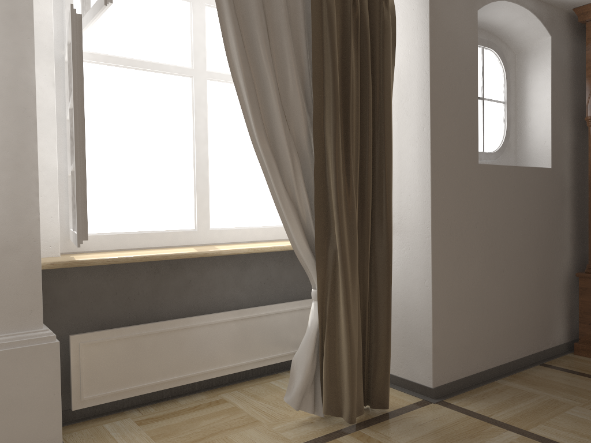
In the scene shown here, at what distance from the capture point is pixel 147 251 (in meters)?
2.63

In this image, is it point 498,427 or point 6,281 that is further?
point 498,427

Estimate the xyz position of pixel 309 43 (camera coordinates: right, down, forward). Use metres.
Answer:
(0.06, -0.83, 2.38)

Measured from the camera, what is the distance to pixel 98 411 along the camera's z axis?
2543mm

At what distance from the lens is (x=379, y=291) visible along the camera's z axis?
255cm

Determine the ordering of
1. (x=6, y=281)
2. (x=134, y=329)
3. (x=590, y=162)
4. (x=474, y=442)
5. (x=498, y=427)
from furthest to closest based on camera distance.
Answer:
1. (x=590, y=162)
2. (x=134, y=329)
3. (x=498, y=427)
4. (x=474, y=442)
5. (x=6, y=281)

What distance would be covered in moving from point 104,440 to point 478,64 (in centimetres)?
303

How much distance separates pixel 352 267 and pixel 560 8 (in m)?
2.42

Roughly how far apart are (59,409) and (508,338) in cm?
245

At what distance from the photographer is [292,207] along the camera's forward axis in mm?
2331

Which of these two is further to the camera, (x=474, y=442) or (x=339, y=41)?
(x=339, y=41)

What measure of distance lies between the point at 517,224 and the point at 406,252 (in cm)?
83

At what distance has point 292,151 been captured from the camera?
232cm

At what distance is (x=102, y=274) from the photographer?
100 inches

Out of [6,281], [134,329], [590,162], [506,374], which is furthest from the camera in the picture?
[590,162]

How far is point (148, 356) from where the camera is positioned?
258 centimetres

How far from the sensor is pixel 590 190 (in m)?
3.35

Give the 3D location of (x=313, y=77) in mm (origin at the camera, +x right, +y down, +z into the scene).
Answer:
(83, -654, 2324)

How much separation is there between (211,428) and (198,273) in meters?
0.84

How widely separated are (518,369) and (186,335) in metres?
2.00

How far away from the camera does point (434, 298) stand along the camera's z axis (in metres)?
2.67

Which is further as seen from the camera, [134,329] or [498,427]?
[134,329]

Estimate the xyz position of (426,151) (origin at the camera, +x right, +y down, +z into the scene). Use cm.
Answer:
(68, -36, 266)
